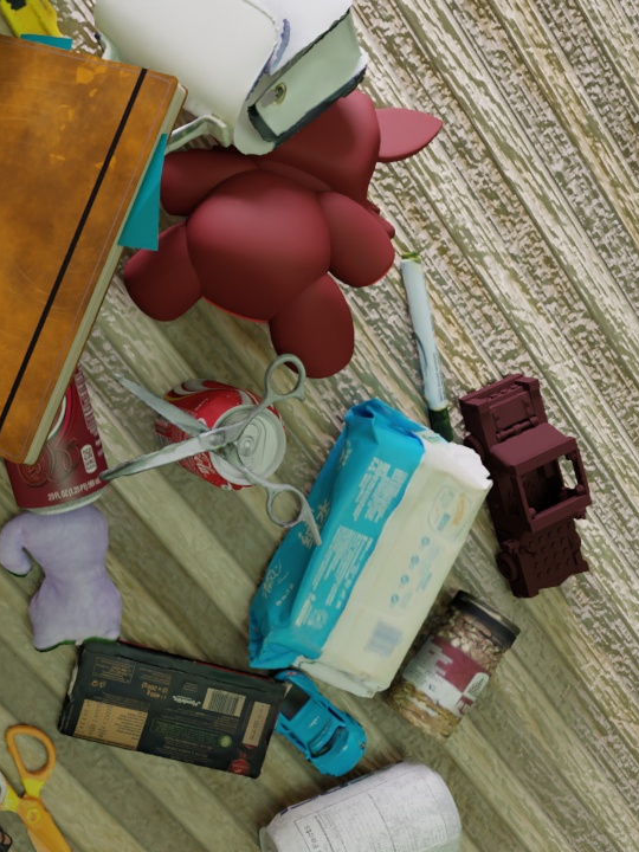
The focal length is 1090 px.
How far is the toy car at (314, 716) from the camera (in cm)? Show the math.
Opposite edges: (274, 677), (361, 758)
Actual span ≈ 8.9 cm
Span in the image = √((361 − 274)² + (758 − 677)²) = 119 px
Distance from the camera = focal length × actual span ÷ span in the image = 1090 × 8.9 ÷ 119 = 81.5 cm
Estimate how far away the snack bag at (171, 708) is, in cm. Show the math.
Opposite edges: (68, 683), (274, 729)
Actual span ≈ 14.9 cm
Span in the image = √((274 − 68)² + (729 − 683)²) = 211 px
Distance from the camera = focal length × actual span ÷ span in the image = 1090 × 14.9 ÷ 211 = 77.0 cm
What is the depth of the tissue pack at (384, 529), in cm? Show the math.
Opposite edges: (397, 410), (264, 670)
Actual span ≈ 21.2 cm
Span in the image = √((397 − 264)² + (670 − 410)²) = 292 px
Distance from the camera = focal length × actual span ÷ span in the image = 1090 × 21.2 ÷ 292 = 79.1 cm
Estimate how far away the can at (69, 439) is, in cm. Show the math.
Opposite edges: (68, 383), (98, 498)
Actual span ≈ 7.6 cm
Span in the image = √((98 − 68)² + (498 − 383)²) = 119 px
Distance from the camera = focal length × actual span ÷ span in the image = 1090 × 7.6 ÷ 119 = 69.6 cm
